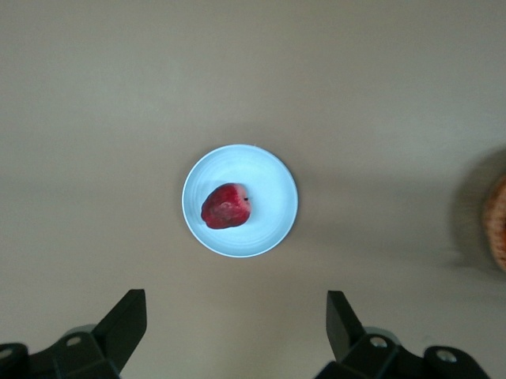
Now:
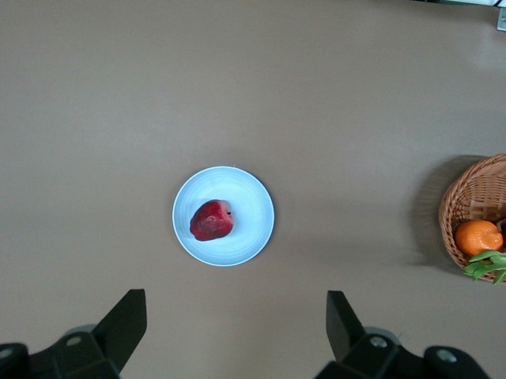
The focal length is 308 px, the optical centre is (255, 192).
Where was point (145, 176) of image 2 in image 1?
[152, 152]
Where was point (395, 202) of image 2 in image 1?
[435, 194]
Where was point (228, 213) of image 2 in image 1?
[245, 199]
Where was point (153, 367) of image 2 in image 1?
[157, 360]
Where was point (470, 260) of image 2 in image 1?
out of view
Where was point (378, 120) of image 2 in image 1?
[424, 98]
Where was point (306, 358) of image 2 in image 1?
[322, 359]
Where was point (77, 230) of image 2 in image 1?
[75, 210]
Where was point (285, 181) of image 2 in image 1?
[311, 164]
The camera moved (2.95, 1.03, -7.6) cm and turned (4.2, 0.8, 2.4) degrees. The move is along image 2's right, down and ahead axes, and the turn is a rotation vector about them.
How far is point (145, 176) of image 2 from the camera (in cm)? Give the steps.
In image 1: (152, 152)
Lens distortion: small
Without the rotation = (152, 152) rotated by (-4.2, -0.8, -2.4) degrees = (147, 179)
Disparity in y = 179 − 176 = 3 px, too small to triangulate
Depth ≈ 61.7 cm
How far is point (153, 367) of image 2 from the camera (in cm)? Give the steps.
In image 1: (157, 360)
Lens distortion: small
Without the rotation = (157, 360) rotated by (-4.2, -0.8, -2.4) degrees = (156, 396)
Disparity in y = 396 − 367 = 29 px
Pixels from centre = 396 − 192 = 204 px
Depth = (focal length × move down − pixels from centre × move ahead) / disparity = (308 × 1.03 − 204 × (-7.6)) / 29 = (317.24 − (-1550.4)) / 29 = 1867.64 / 29 = 64.4 cm
